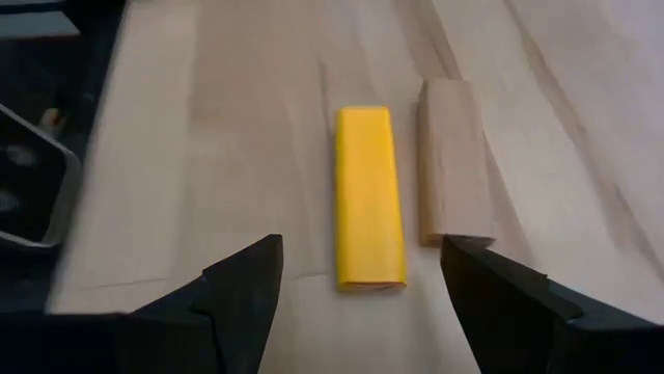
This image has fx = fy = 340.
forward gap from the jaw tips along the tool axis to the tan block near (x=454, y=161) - 3 centimetres
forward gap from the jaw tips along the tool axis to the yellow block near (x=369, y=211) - 2 centimetres
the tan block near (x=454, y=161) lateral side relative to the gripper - right
